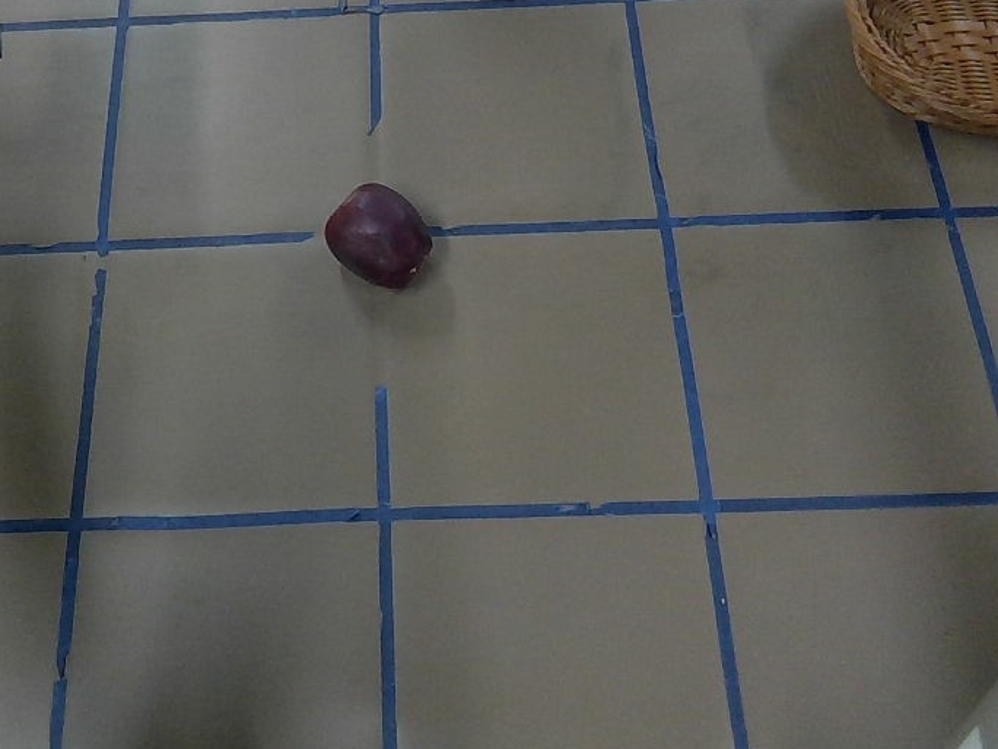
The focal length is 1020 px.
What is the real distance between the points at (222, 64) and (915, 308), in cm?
63.8
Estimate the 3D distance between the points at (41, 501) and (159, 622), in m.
0.135
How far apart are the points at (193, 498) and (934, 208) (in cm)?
66.4
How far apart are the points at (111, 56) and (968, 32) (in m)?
0.785
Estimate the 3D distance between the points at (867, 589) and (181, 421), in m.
0.533
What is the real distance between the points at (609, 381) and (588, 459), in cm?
6.7
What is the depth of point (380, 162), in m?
0.911
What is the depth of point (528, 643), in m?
0.741
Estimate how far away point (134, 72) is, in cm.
97.4
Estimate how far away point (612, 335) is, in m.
0.835
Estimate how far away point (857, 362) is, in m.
0.813
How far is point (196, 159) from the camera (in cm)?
92.3
